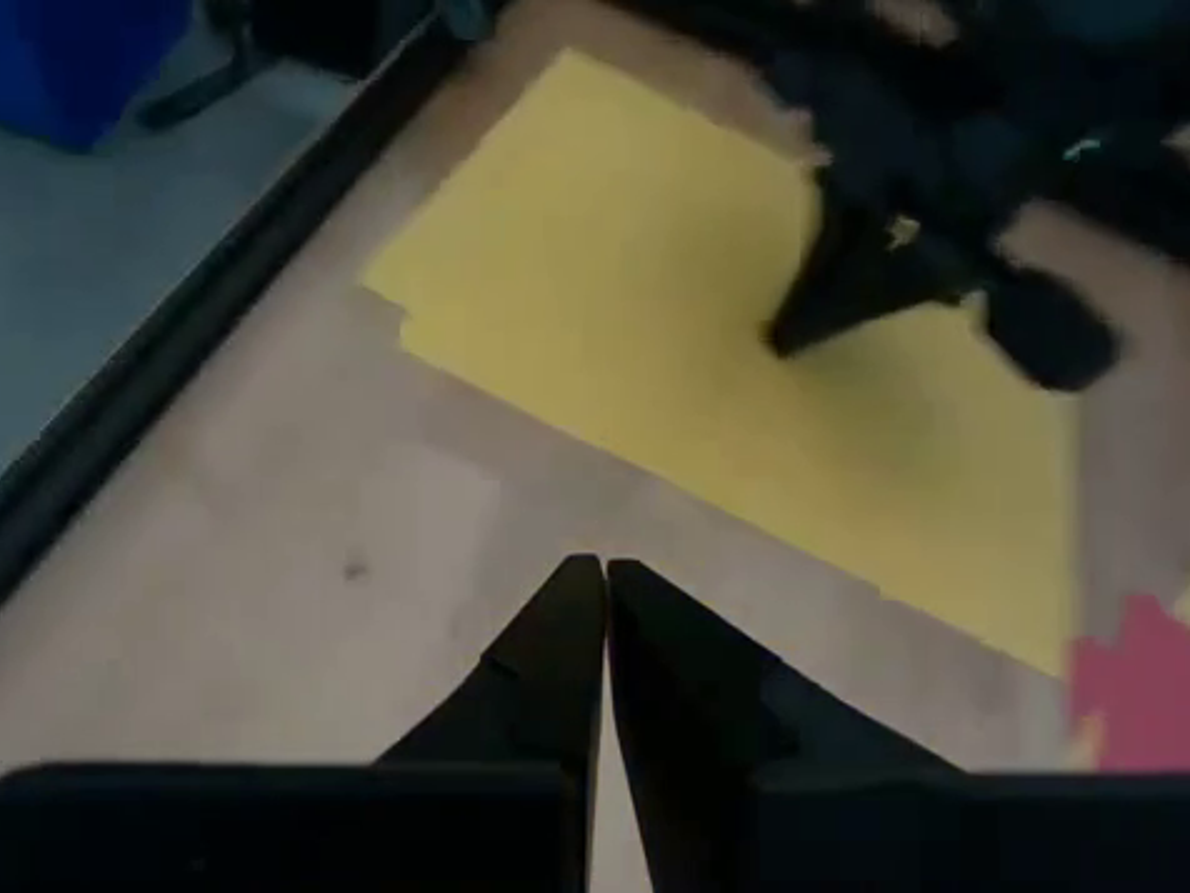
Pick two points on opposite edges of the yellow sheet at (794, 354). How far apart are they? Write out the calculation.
True size ≈ 33.7 cm
Edge pixels: (449, 180), (1074, 495)
Apparent size = √((1074 − 449)² + (495 − 180)²) = 700 px
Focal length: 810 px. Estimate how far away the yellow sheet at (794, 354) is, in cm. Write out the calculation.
Distance from the camera = focal length × true size / apparent size = 810 × 33.7 / 700 = 39.0 cm
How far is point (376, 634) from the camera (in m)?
0.28
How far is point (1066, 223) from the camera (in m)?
0.50
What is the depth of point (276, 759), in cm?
24.8
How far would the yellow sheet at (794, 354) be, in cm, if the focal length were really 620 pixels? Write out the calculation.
Distance from the camera = focal length × true size / apparent size = 620 × 33.7 / 700 = 29.8 cm
